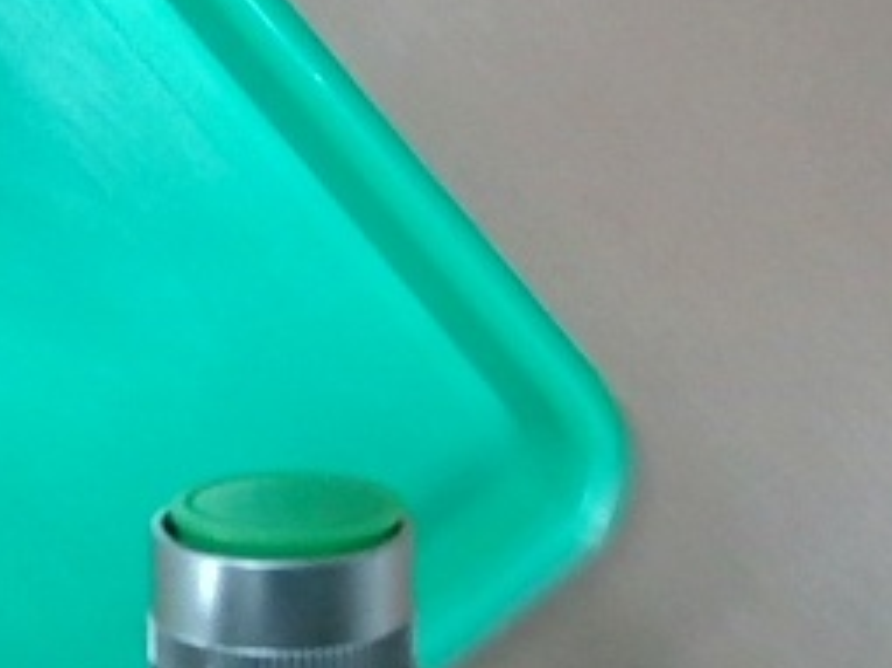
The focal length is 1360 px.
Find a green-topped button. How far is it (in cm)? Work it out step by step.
Pixel: (274, 515)
Edge pixels: (169, 515), (404, 515)
Size in the image = 404 - 169 = 235 px
Real size: about 2.5 cm
Depth = focal length * real size / size in the image = 1360 * 2.5 / 235 = 14.5 cm
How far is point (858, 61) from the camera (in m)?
0.306
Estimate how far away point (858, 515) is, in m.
0.318
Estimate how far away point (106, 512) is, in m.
0.325
